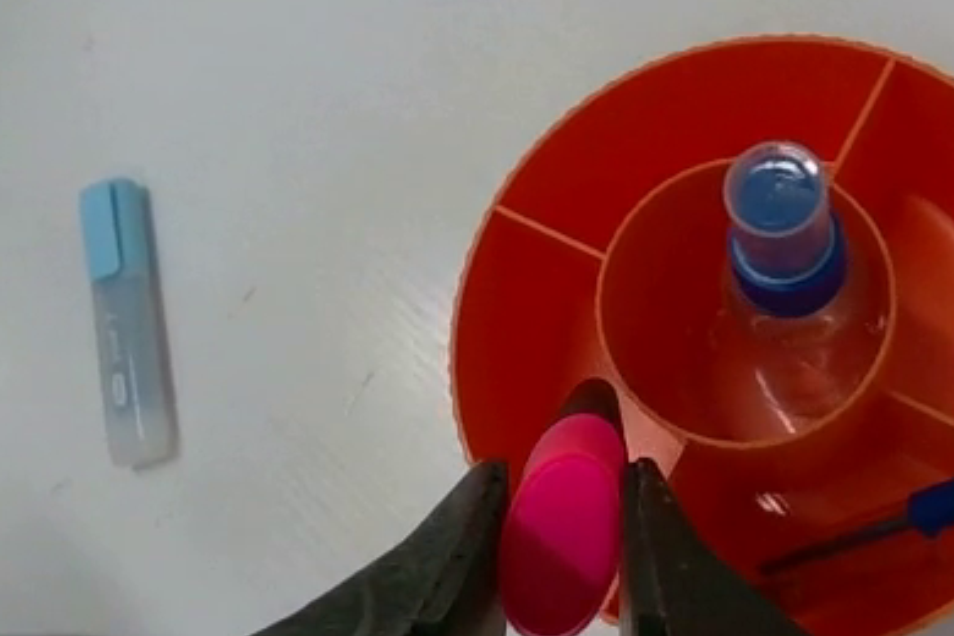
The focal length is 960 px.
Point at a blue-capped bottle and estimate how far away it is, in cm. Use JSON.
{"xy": [806, 321], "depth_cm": 19.3}
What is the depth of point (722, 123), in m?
0.255
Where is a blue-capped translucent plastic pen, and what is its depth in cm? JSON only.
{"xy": [116, 206], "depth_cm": 37.6}
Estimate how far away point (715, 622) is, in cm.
8.4
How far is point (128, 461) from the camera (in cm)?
35.7
